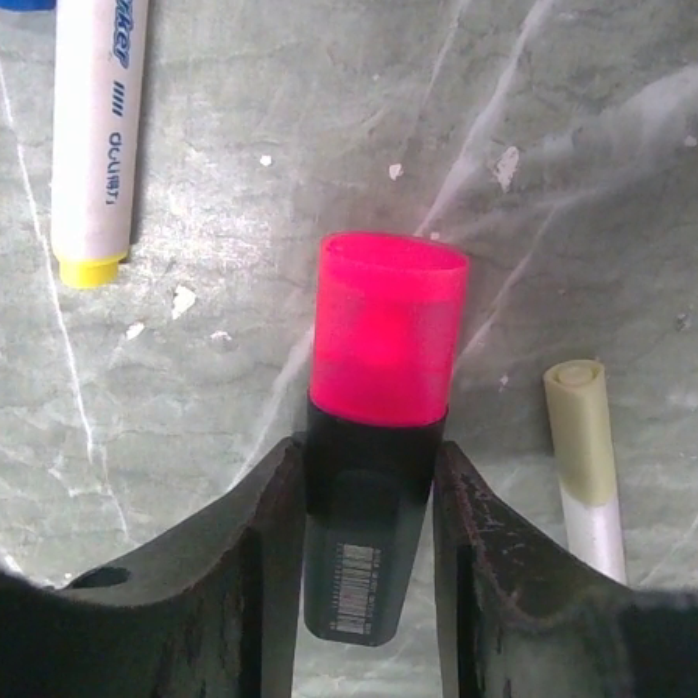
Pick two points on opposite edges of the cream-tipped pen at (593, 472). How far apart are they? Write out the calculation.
Real span ~ 1.2 cm
Edges: (558, 476), (614, 470)
Span in the image = sqrt((614 - 558)**2 + (476 - 470)**2) = 56 px
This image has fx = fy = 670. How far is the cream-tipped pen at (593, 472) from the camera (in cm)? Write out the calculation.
Distance = focal length * real span / span in the image = 670 * 1.2 / 56 = 14.4 cm
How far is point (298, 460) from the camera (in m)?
0.126
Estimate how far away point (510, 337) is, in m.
0.138
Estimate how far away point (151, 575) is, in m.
0.073
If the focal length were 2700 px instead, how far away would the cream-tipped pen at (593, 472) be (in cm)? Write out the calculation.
Distance = focal length * real span / span in the image = 2700 * 1.2 / 56 = 57.9 cm
